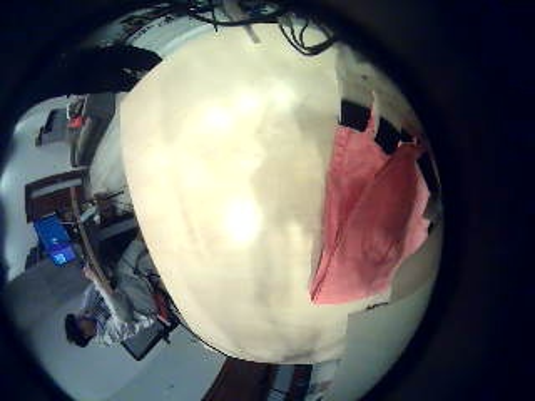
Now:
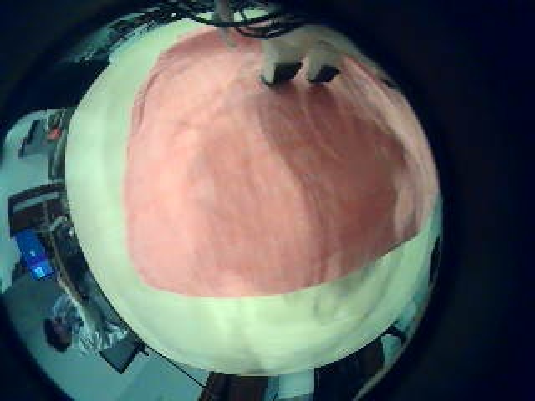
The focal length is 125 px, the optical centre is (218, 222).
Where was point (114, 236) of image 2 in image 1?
[262, 264]
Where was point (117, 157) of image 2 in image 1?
[302, 199]
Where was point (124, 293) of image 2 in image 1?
[228, 306]
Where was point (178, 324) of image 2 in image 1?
[284, 326]
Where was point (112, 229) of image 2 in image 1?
[263, 259]
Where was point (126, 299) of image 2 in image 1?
[223, 311]
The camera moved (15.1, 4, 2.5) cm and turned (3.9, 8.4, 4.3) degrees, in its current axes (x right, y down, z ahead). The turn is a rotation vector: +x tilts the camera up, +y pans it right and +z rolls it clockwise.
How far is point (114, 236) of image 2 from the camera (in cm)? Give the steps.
Match in image 1: (262, 264)
Lens distortion: too large to triangulate
Estimated depth ≈ 11.4 cm
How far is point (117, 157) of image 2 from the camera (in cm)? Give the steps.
Match in image 1: (302, 199)
Lens distortion: too large to triangulate
Estimated depth ≈ 8.6 cm
